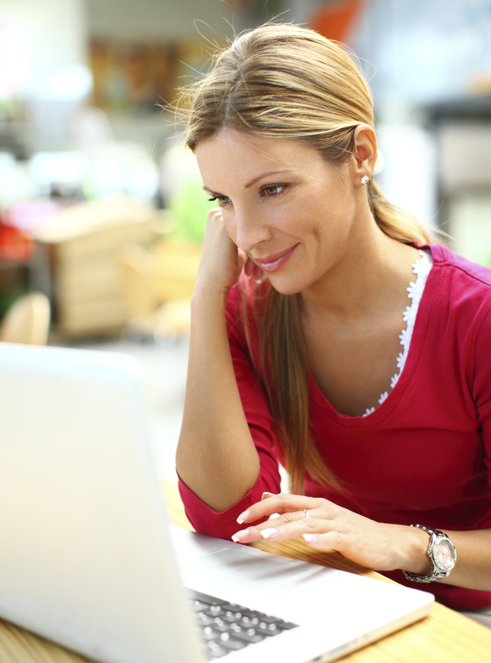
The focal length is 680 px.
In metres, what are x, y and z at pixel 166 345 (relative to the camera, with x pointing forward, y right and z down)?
(4.93, -0.58, 0.10)

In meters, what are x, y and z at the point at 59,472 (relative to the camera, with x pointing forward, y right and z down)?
(0.48, -0.13, 0.10)

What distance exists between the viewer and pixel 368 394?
3.29 ft

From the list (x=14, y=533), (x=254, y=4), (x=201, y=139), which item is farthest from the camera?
(x=254, y=4)

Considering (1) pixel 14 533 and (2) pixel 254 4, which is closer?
(1) pixel 14 533

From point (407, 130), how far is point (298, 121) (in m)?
3.85

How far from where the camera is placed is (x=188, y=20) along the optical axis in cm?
803

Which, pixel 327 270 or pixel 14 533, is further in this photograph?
pixel 327 270

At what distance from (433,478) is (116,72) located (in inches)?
306

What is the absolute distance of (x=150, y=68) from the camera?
26.4 feet

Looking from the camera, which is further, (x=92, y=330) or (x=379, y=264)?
(x=92, y=330)

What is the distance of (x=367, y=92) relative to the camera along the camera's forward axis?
3.10 feet

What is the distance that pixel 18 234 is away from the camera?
5.62 metres

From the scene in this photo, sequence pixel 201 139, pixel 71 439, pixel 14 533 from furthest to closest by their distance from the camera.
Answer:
pixel 201 139 > pixel 14 533 > pixel 71 439

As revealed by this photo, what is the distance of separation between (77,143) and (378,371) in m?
6.54

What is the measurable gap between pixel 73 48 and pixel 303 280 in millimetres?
7252

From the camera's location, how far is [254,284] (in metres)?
1.09

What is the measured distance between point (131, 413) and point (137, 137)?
7629 mm

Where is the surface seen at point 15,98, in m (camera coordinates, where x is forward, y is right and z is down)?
(6.55, -2.22, -2.25)

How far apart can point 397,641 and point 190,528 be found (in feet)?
1.28

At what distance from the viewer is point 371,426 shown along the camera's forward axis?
95cm

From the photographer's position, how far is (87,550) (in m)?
0.49

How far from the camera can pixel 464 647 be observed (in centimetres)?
56
